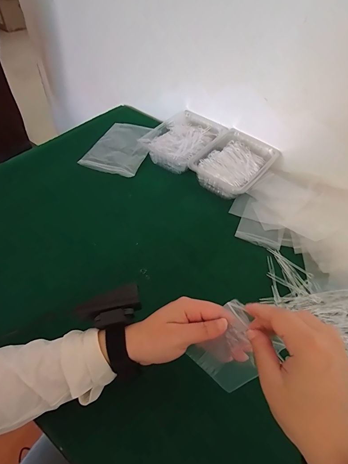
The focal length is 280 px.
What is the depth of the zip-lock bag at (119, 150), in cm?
64.8
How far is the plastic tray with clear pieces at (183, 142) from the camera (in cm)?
63.7
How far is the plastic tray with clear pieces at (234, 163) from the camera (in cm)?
59.6
